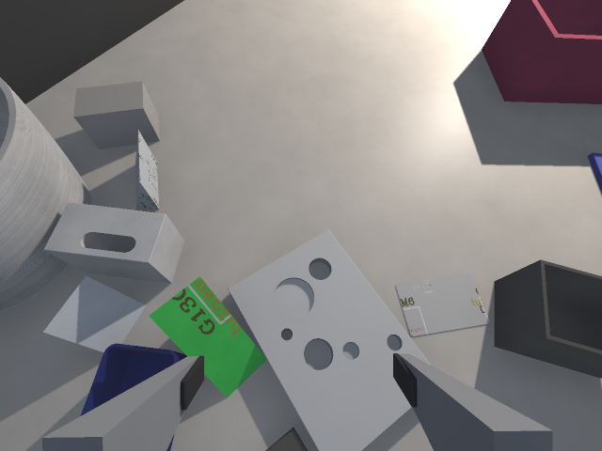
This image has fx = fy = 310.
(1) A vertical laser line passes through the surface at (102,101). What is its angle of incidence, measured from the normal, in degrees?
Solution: roughly 0°
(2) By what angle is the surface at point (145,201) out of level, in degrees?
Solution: roughly 90°
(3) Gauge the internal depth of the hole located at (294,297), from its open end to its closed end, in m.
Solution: roughly 0.004 meters
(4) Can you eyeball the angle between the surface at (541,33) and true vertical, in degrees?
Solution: roughly 0°
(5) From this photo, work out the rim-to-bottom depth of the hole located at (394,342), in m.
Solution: roughly 0.007 meters
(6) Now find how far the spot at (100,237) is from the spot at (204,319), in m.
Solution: roughly 0.126 meters
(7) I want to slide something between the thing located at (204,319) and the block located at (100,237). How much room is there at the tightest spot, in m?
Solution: roughly 0.043 meters
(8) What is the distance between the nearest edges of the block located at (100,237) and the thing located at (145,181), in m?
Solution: roughly 0.026 meters
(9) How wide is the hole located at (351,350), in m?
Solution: roughly 0.015 meters
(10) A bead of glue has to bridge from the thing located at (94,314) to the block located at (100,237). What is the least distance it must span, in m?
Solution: roughly 0.015 meters
